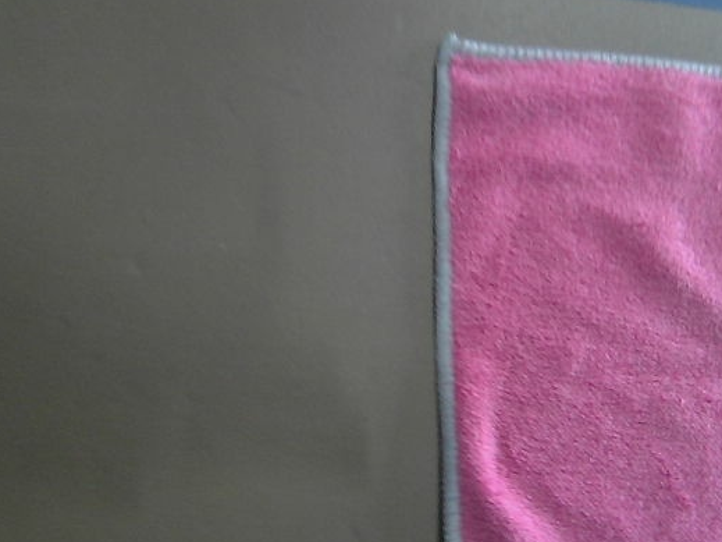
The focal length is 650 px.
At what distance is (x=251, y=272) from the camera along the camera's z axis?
0.775 ft

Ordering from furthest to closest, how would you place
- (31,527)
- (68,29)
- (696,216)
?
(696,216) → (68,29) → (31,527)

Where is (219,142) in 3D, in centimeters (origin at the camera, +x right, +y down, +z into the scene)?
(-5.2, -4.7, 24.3)

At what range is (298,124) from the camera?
9.78 inches

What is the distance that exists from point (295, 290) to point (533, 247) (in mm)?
94

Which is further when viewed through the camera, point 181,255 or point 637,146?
point 637,146

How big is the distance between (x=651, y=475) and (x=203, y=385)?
0.172 metres

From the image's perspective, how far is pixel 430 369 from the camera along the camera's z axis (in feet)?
0.787

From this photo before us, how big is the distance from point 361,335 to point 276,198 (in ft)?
0.195

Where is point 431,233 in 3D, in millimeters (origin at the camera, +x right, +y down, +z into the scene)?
(27, -14, 249)

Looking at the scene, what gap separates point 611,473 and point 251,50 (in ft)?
0.692

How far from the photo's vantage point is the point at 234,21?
0.252 m

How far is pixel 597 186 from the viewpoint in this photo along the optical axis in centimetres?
26.1

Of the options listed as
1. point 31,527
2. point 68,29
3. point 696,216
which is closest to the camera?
point 31,527

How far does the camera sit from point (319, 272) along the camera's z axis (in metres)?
0.240

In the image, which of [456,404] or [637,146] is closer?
[456,404]

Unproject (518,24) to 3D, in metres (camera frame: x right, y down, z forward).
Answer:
(0.066, -0.103, 0.270)

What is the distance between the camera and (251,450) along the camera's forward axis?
0.742ft

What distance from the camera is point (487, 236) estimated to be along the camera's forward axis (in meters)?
0.249

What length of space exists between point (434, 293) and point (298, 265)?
5.2 centimetres

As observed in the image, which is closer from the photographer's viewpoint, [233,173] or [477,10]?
[233,173]

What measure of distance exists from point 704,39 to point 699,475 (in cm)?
18.9

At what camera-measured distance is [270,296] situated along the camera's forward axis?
0.773ft
